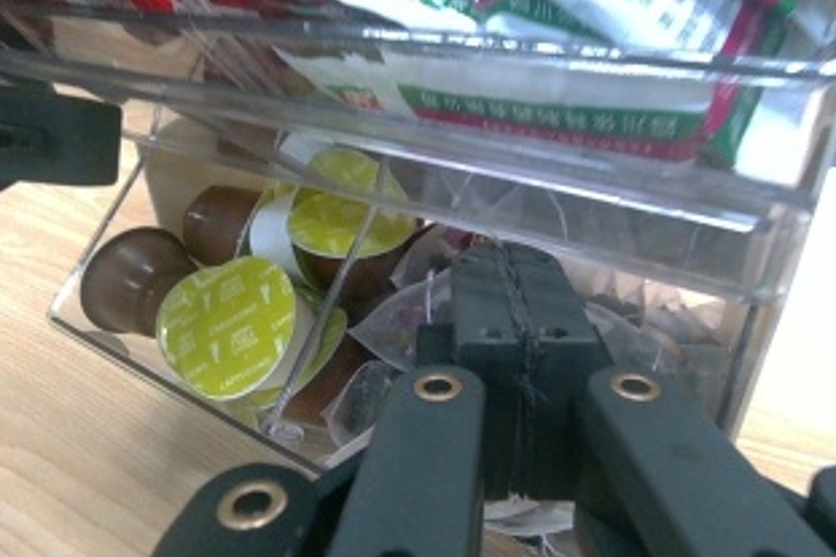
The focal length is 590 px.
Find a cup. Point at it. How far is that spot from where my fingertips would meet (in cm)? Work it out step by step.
Where the fingertips would meet: at (496, 302), depth ≈ 11.2 cm
Cup: at (141, 265), depth ≈ 25.6 cm
Ahead = object depth − fingertip depth = 25.6 − 11.2 = 14.4 cm
Right of the fingertips ≈ -14.5 cm
Down from the fingertips ≈ -0.6 cm
Total distance = √(ahead² + right² + down²) = √(14.4² + (-14.5)² + (-0.6)²) = 20.4 cm
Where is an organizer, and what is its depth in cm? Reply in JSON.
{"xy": [729, 184], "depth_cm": 10.5}
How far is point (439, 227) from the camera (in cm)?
23.7
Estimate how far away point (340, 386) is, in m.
0.225
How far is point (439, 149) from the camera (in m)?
0.120
